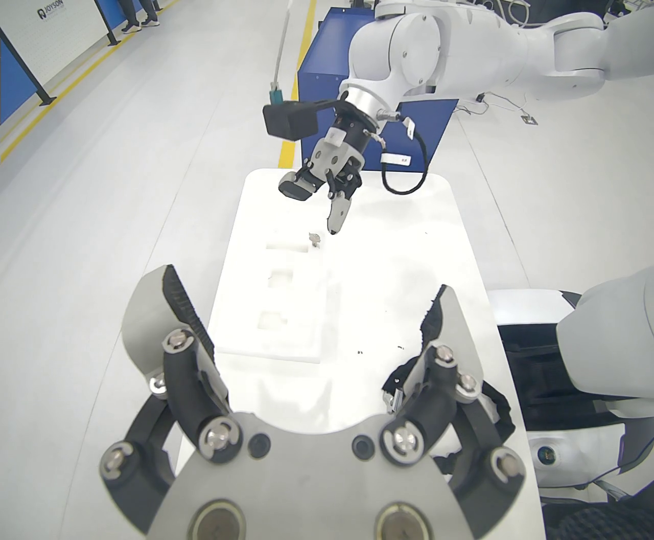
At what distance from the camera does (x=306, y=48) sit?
252.9 centimetres

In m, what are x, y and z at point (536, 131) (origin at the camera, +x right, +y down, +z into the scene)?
(1.840, -1.177, 1.870)

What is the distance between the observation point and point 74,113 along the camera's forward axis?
2024mm

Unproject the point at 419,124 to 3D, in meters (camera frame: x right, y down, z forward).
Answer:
(0.289, -0.407, 0.645)

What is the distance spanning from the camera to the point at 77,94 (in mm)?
2203

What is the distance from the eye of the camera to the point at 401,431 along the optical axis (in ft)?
0.196

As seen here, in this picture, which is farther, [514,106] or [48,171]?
[514,106]

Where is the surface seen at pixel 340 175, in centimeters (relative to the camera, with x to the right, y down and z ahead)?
(3.6, -13.0, 32.1)

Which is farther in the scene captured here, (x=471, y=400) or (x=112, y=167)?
(x=112, y=167)

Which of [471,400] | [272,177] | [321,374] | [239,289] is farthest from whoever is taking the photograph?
[272,177]

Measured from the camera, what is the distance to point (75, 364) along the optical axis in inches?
39.89

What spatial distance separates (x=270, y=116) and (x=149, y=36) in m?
4.457

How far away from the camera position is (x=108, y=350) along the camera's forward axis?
104.8 cm

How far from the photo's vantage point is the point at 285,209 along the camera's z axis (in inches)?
25.79

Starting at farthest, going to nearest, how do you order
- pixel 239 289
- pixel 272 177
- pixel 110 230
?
pixel 110 230, pixel 272 177, pixel 239 289

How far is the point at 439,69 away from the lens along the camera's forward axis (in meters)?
0.309

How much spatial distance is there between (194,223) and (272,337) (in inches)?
46.86

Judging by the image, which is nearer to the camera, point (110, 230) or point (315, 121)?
point (315, 121)

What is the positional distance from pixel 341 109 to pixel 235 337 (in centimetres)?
40.1

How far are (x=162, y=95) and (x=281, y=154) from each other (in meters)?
1.456

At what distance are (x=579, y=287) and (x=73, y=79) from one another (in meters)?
4.791

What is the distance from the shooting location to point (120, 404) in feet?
3.088

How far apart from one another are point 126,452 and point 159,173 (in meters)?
1.969
